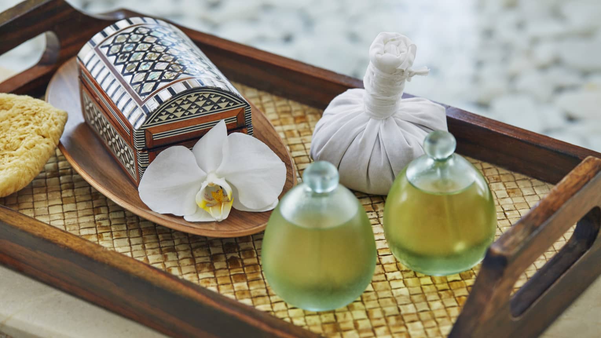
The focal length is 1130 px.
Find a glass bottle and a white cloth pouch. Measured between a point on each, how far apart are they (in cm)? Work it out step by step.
Glass bottle: pixel (318, 243), depth: about 66.2 cm
White cloth pouch: pixel (378, 121), depth: about 78.1 cm
Offset in the image plane: about 8.9 cm
Depth offset = 78.1 - 66.2 = 11.9 cm
Straight-line distance = sqrt(offset in the image plane^2 + depth offset^2) = sqrt(8.9^2 + 11.9^2) = 14.9 cm
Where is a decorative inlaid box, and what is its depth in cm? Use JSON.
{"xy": [153, 92], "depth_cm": 75.6}
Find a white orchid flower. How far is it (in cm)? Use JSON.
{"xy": [213, 178], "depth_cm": 75.1}
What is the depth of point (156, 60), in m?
0.780
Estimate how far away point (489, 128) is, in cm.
81.0
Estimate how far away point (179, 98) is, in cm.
75.0
